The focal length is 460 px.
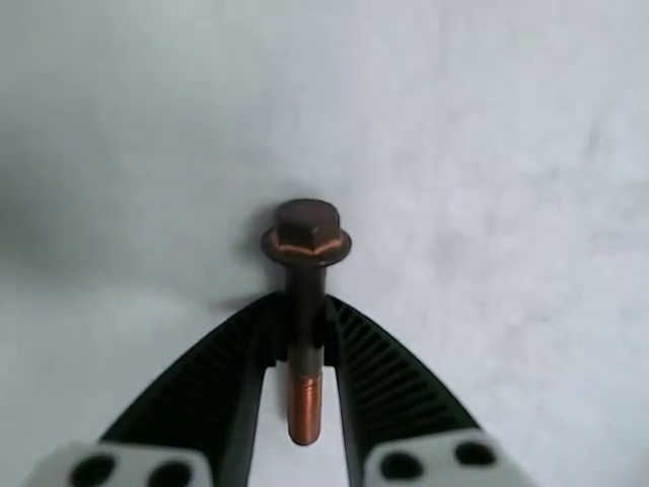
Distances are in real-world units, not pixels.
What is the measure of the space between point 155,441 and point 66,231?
62 mm

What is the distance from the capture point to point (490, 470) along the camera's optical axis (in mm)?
73

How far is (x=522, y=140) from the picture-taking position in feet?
0.347

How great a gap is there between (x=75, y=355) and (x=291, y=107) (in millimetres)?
93

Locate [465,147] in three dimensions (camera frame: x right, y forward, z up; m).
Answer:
(0.033, 0.106, 0.022)

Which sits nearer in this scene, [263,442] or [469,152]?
[469,152]

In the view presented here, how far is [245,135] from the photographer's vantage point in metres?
0.106

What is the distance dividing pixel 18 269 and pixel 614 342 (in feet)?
0.530

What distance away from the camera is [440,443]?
0.077 m

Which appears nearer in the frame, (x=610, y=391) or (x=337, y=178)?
(x=337, y=178)

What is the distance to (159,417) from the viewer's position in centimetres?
8.6

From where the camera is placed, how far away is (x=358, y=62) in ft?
0.327

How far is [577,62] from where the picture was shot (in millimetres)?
99

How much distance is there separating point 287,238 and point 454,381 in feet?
0.224

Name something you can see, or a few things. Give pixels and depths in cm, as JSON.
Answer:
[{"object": "bolt", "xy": [304, 294], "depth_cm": 11.1}]

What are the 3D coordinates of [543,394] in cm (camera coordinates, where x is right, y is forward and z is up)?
(6.4, 13.5, -4.4)

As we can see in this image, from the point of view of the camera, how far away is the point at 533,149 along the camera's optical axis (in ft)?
0.349

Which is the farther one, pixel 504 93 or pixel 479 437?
pixel 504 93
